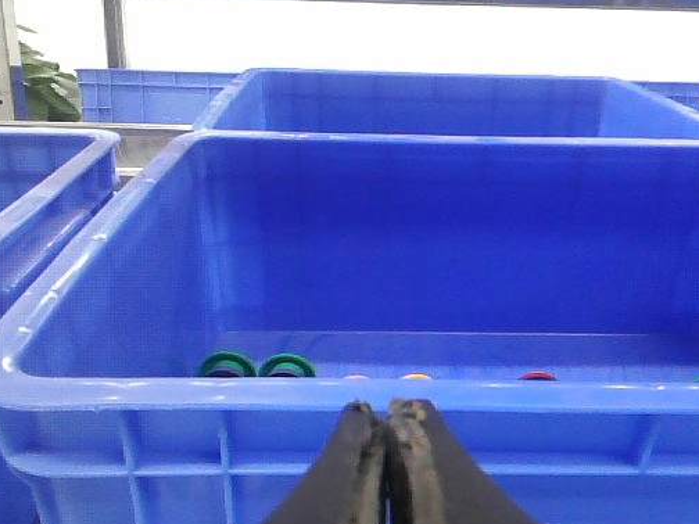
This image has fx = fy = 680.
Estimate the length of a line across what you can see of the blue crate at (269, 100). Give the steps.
True span ≈ 43.0 cm
Opposite edges: (216, 99), (693, 111)
Apparent span = sqrt((693 - 216)^2 + (111 - 99)^2) = 477 px
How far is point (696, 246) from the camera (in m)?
0.525
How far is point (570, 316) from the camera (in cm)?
54.9
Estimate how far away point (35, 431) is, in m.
0.210
